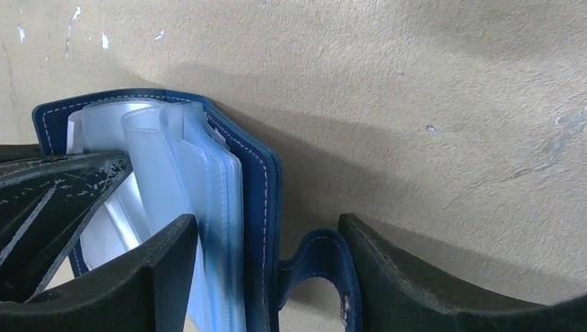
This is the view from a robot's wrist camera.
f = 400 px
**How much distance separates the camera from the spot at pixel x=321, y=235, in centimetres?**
14.6 cm

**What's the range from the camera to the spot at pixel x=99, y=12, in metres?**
0.181 m

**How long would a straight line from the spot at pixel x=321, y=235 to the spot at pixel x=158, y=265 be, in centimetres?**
6.7 cm

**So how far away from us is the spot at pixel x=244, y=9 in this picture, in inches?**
5.7 in

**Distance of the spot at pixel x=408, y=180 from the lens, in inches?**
5.4 in

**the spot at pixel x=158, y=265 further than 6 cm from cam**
Yes

